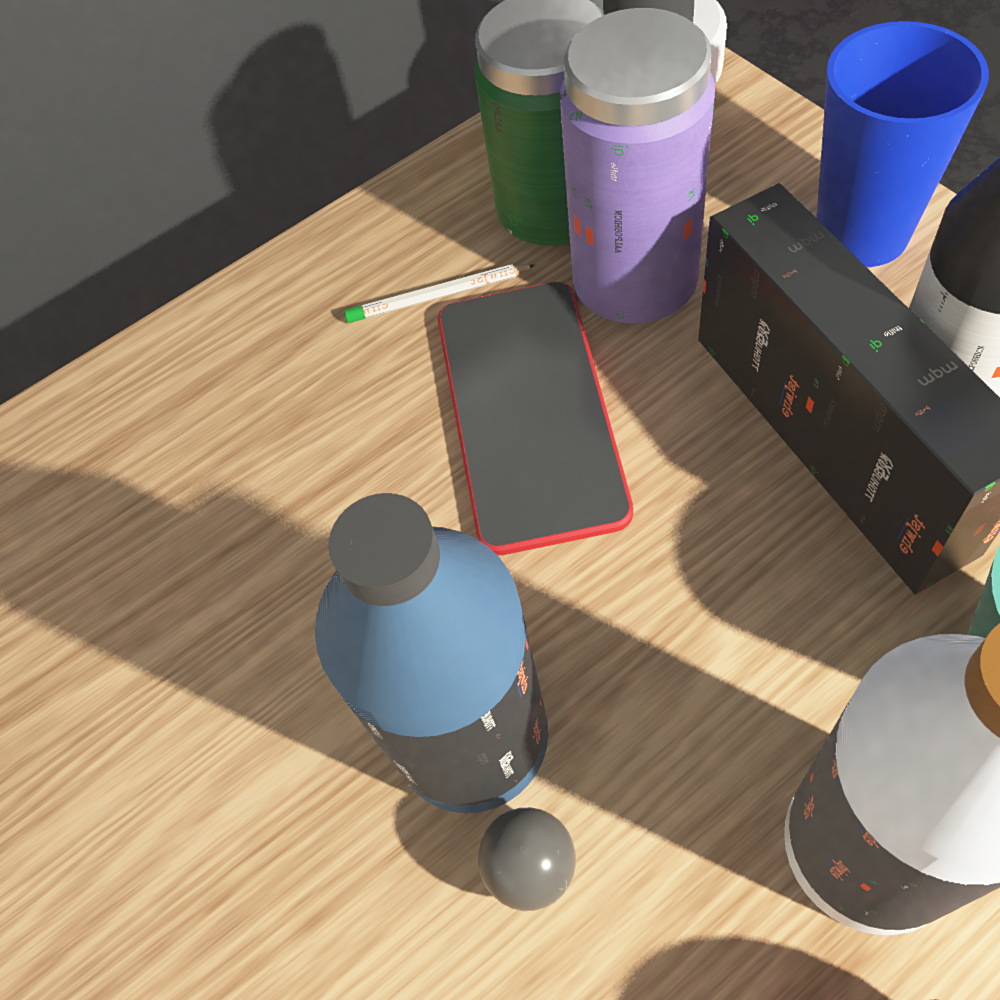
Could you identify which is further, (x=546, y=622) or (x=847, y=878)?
(x=546, y=622)

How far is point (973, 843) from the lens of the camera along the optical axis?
0.867 feet

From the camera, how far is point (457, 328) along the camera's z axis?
1.805 feet

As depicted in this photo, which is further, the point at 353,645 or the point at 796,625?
the point at 796,625

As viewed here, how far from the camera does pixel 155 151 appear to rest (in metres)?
0.706

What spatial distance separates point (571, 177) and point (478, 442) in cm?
13.6

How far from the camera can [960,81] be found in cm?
48.6

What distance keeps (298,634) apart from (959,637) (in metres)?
0.297

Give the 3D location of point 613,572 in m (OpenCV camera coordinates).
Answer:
(0.054, 0.034, 0.476)

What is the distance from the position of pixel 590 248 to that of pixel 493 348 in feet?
0.246

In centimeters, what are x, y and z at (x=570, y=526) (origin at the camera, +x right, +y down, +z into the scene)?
(3.4, 1.3, 48.2)

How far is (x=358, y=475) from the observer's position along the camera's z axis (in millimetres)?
520

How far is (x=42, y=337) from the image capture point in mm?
751

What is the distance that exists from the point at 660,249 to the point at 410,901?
1.055 ft

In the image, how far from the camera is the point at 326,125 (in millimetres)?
782

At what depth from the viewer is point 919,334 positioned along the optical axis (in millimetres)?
414
